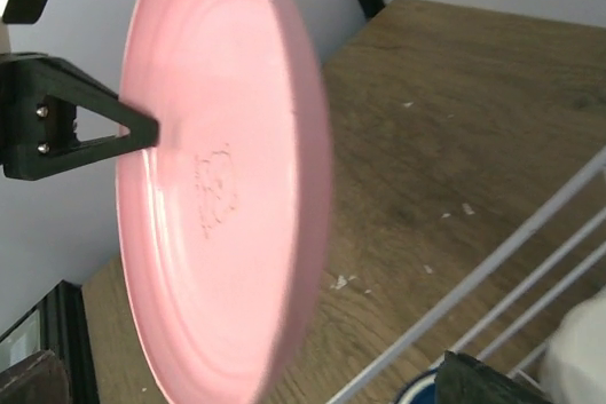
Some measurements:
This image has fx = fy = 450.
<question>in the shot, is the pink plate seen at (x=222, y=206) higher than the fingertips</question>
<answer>yes</answer>
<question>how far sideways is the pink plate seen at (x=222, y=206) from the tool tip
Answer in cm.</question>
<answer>left by 1.3</answer>
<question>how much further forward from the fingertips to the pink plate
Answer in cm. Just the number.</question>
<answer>11.2</answer>
